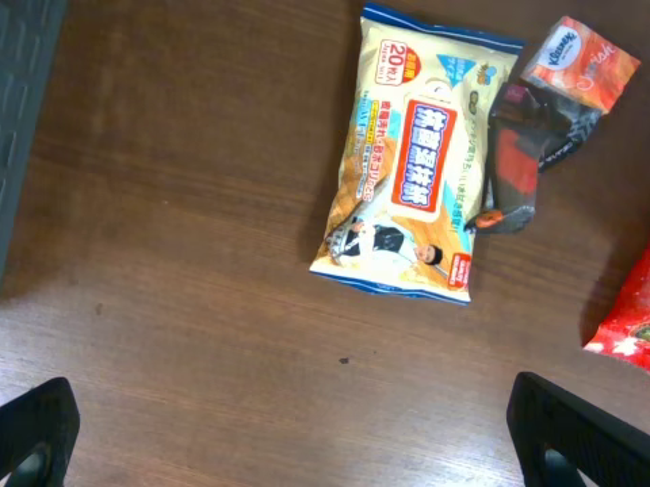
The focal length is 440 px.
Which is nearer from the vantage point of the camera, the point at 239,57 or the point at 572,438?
the point at 572,438

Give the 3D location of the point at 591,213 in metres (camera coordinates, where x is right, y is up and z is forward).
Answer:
(0.236, 0.027, 0.405)

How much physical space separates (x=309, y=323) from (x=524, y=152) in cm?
22.7

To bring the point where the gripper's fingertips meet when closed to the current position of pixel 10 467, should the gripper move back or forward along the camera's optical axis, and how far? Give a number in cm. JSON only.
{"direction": "back", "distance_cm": 2.5}

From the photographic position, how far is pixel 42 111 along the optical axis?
0.359 meters

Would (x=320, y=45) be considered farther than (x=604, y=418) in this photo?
Yes

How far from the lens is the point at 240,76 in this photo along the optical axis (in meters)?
0.376

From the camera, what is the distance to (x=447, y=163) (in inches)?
14.27

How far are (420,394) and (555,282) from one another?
0.156 m

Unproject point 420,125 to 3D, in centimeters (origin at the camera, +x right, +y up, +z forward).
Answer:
(7.5, 9.4, 35.4)

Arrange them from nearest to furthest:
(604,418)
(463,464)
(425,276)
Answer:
1. (604,418)
2. (425,276)
3. (463,464)

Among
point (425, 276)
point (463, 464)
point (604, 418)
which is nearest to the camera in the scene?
point (604, 418)

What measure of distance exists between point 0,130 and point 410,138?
1.001ft

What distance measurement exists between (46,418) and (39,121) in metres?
0.365

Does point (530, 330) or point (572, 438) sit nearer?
point (572, 438)

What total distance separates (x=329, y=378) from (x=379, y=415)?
5.6 cm

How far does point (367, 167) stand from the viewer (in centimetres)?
35.1

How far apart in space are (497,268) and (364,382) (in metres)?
0.154

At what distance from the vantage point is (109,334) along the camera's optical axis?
366 mm

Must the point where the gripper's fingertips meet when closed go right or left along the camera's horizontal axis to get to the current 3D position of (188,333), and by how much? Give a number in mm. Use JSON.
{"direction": "left", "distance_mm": 111}

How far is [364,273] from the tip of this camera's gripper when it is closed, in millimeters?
266

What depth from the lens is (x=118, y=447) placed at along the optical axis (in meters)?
0.367

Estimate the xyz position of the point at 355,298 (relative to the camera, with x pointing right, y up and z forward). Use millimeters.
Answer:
(26, -48, 386)

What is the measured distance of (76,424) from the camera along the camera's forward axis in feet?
0.300

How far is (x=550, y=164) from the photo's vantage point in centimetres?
36.8

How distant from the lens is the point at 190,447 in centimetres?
37.3

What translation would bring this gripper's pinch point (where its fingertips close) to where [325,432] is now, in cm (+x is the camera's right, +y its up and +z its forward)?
(0.7, -13.1, 28.9)
